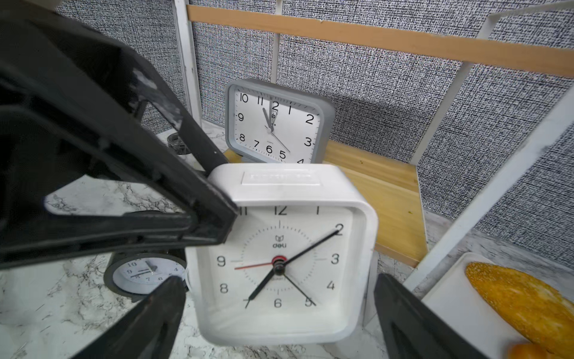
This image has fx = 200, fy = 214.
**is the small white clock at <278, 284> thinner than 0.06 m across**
no

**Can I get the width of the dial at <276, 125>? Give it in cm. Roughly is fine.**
8 cm

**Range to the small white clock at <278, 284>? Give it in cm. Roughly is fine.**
11 cm

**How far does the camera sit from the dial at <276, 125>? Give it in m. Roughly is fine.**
0.27 m

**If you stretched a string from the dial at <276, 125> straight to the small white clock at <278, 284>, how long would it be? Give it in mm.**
201 mm

